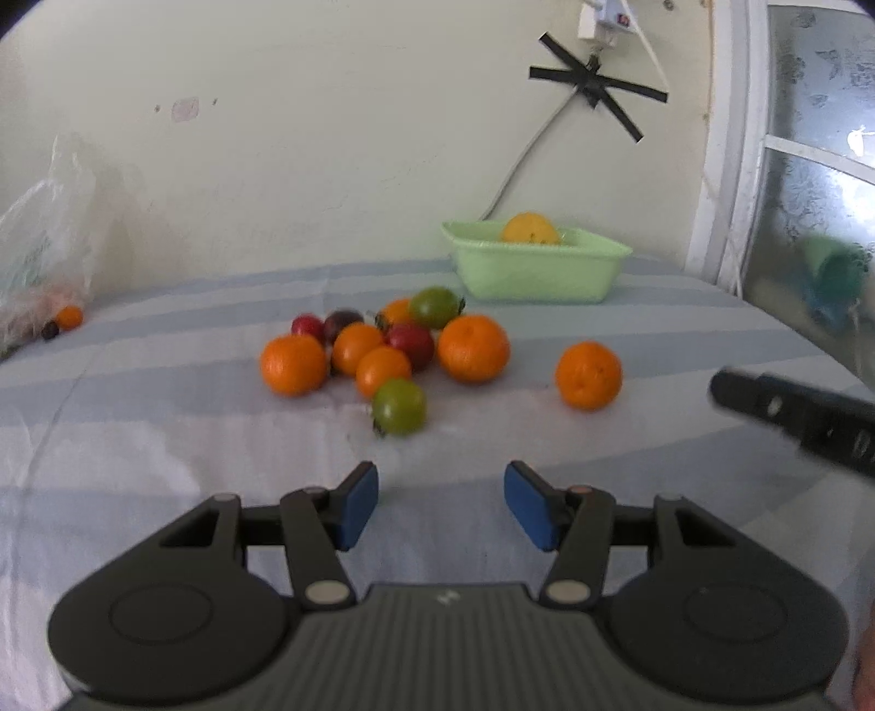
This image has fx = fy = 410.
> How far away does the orange at pixel [472, 344] sit from the point where this was shot in m? Number only.
0.222
> Teleop here, how wide is the orange at pixel [472, 344] so I can set the jaws in m? Number only.
0.041
> Give an estimate of the distance between the orange at pixel [472, 344] and the light green tub at pixel [575, 270]. Measure in m. Number only.
0.168
